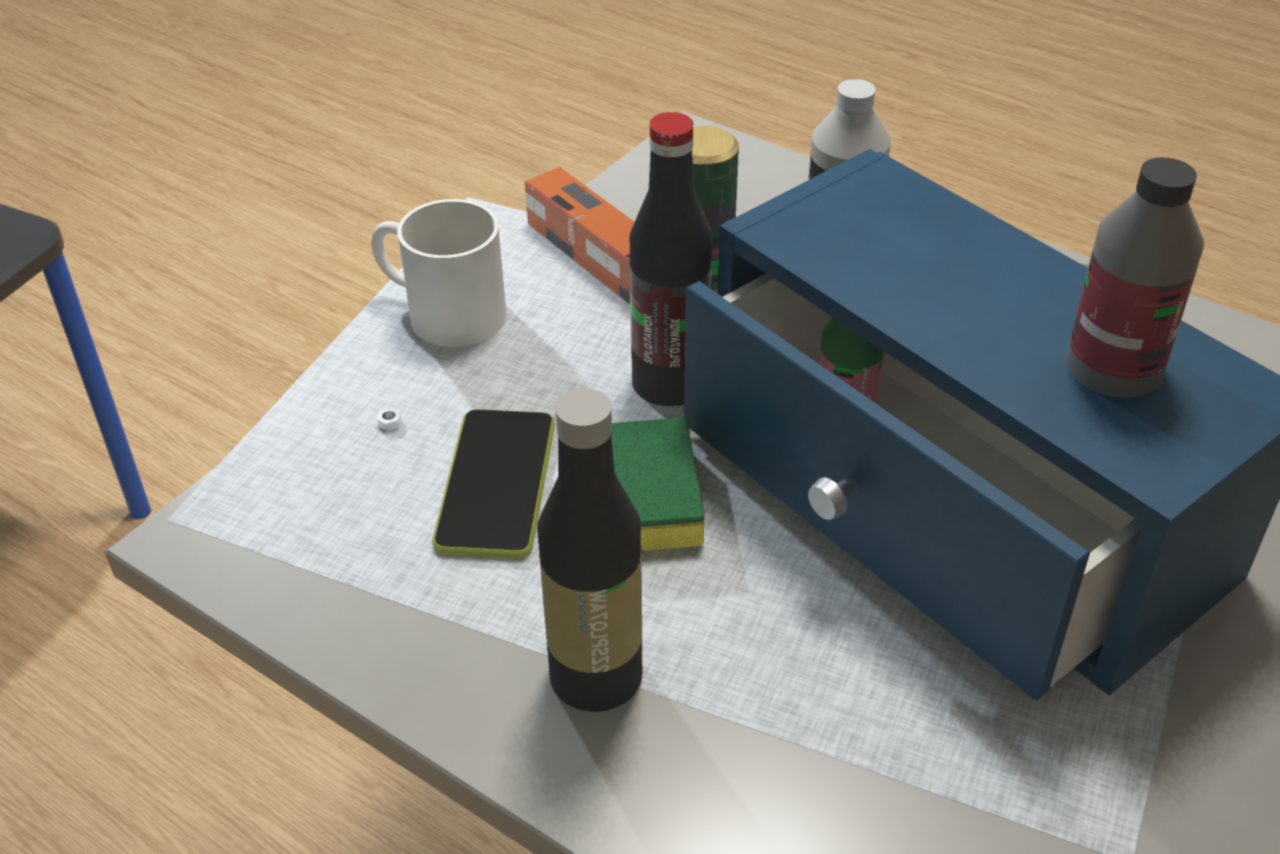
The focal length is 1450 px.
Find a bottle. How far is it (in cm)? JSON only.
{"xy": [590, 563], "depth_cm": 81.4}
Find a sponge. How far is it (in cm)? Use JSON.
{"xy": [660, 481], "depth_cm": 101.3}
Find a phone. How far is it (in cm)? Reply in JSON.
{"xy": [495, 484], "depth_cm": 104.4}
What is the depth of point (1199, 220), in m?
2.442
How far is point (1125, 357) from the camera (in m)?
0.859
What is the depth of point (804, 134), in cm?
265.1
